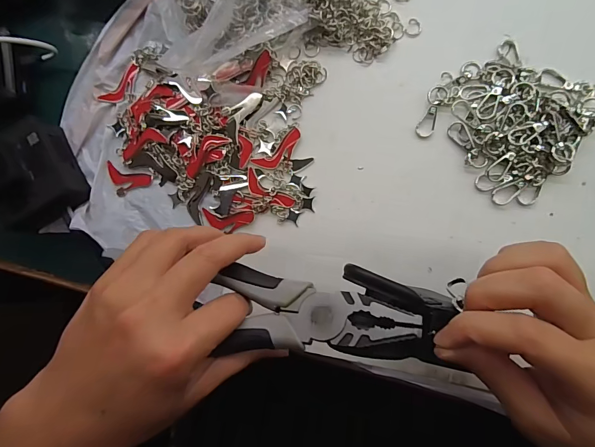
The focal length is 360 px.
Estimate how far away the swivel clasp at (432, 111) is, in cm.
28.0
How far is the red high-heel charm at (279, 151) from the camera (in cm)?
29.7
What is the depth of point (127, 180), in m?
0.320
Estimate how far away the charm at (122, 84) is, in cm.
32.5
